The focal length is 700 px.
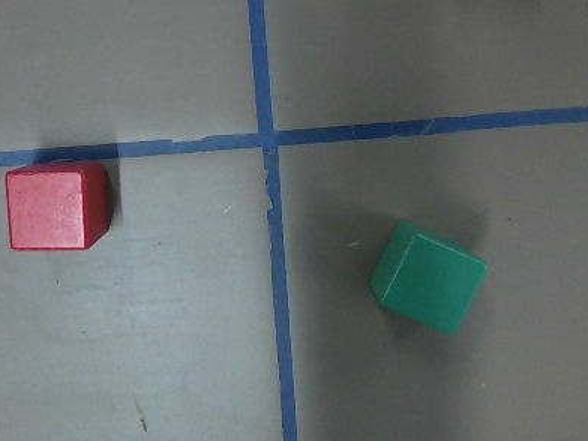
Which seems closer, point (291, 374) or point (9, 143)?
point (9, 143)

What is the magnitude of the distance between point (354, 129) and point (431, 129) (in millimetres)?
49

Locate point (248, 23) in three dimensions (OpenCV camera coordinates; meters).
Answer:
(-0.029, -0.125, 0.440)

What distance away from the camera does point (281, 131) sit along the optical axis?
0.45m

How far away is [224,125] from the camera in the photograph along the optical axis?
1.480 ft

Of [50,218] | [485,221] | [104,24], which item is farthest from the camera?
[485,221]

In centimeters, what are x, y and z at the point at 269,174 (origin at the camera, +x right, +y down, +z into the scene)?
(-1.6, -3.0, 45.8)

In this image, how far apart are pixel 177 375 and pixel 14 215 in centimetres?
15.9

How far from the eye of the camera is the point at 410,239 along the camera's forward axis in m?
0.42

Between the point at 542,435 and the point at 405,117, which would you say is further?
the point at 542,435

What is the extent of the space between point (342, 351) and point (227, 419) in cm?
9.4

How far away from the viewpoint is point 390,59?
0.45 meters

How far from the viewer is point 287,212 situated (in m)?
0.46

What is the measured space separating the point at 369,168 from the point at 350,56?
0.240 feet

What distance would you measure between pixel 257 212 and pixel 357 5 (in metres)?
0.15

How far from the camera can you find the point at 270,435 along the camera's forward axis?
0.49 m

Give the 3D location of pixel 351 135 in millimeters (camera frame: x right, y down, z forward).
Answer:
(37, -55, 455)

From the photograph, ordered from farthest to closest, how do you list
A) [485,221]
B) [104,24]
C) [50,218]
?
[485,221], [104,24], [50,218]

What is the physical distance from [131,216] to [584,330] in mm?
313

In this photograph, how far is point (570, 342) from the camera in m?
0.48

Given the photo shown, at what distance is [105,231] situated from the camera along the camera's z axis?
1.494 ft

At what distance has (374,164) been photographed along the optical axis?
459mm
